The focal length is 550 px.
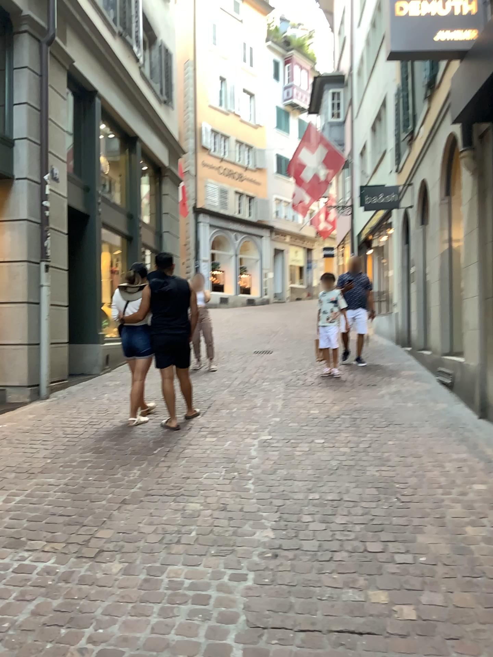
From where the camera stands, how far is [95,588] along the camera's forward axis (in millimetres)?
2371

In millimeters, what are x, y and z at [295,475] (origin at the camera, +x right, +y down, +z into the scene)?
(337, 1037, 3693)

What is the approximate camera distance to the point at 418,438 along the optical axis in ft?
14.5

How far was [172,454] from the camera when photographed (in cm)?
421

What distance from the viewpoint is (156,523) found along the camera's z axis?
2.98 meters

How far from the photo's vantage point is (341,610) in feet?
7.14

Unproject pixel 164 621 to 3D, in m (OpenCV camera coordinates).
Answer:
(-0.32, 1.17, 2.13)

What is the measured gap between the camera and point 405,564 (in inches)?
98.4

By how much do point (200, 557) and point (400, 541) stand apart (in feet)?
3.26

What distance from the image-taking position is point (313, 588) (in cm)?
234

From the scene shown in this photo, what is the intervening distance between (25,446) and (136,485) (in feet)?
4.43

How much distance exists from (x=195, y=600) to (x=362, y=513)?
117 centimetres

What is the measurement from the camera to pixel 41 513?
3150 mm

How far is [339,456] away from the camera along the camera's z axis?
4039 millimetres

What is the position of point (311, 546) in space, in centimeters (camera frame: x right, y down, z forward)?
(32, 111, 269)
